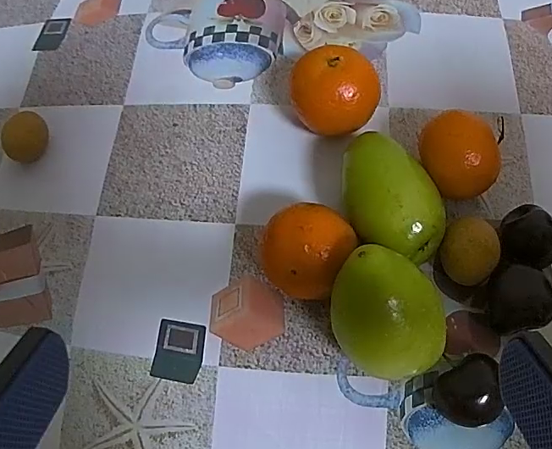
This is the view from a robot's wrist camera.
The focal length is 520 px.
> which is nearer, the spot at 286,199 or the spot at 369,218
The spot at 369,218 sits closer.
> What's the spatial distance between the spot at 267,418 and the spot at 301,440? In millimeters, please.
Close to 16 mm.
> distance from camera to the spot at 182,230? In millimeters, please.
Somewhere near 225 mm.
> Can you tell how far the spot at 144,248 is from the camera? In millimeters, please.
Approximately 223 mm.
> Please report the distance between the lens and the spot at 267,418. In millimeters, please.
192 mm or so.
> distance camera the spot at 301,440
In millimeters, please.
It's 188 mm away.
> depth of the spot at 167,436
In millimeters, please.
Around 192 mm.
